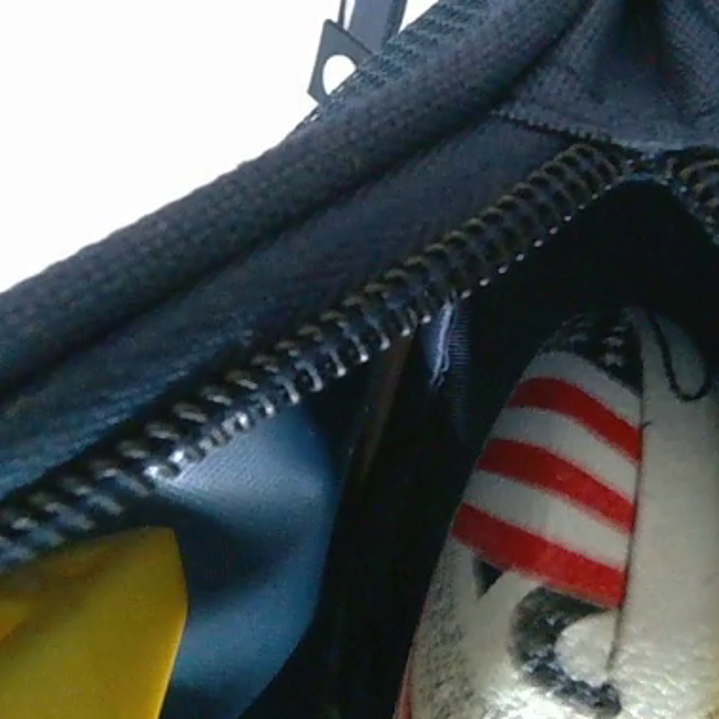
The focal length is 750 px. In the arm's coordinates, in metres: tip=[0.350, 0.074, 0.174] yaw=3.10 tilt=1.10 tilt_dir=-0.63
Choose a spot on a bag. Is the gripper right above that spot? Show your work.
Bag: at (222, 344)
Going straight down, the gripper lands at: (452, 571)
Gap right in the image ≈ 0.009 m (as if seen from straight overhead; perspective puts the point's pixel left of the landing spot)
Gap up in the image ≈ 0.027 m
Image right, in the arm's axes = (cos(yaw), sin(yaw)) = (cos(3.10), sin(3.10)) = (-0.999, 0.042)
Image up, in the arm's axes = (-sin(yaw), cos(yaw)) = (-0.042, -0.999)
Move = gap right * image right + gap up * image up = 0.009 * (-0.999, 0.042) + 0.027 * (-0.042, -0.999) = (-0.010, -0.027) m
Target = tip + move = (0.350, 0.074) + (-0.010, -0.027) = (0.340, 0.047) m
Length of the move = sqrt((-0.010)^2 + (-0.027)^2) = 0.029 m
Lined up (within 0.02 m)? 0.029 >= 0.02, so no
